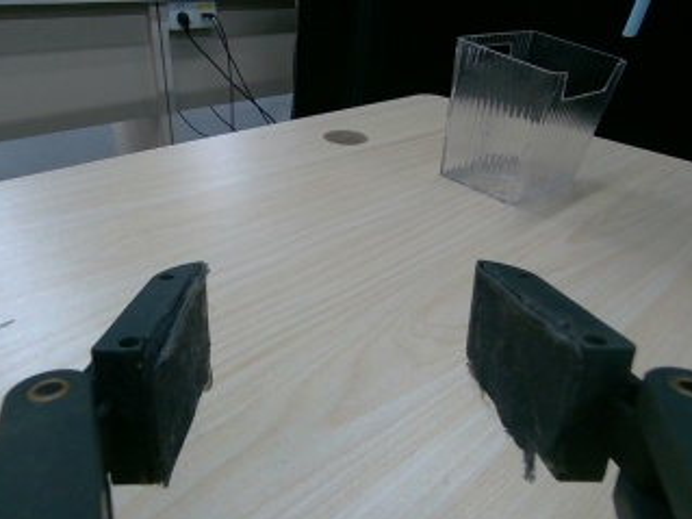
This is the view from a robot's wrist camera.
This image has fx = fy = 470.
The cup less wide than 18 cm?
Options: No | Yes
Yes
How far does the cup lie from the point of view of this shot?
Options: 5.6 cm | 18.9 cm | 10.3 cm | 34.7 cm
34.7 cm
